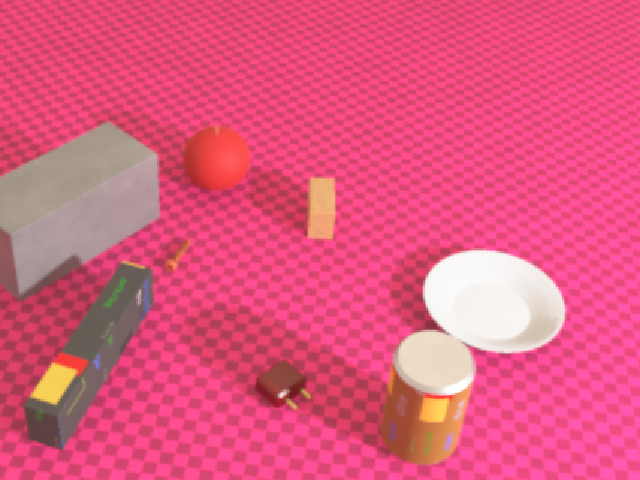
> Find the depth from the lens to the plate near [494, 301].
116.2 cm
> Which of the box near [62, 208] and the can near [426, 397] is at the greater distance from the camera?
the box
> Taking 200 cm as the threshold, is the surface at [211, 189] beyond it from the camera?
no
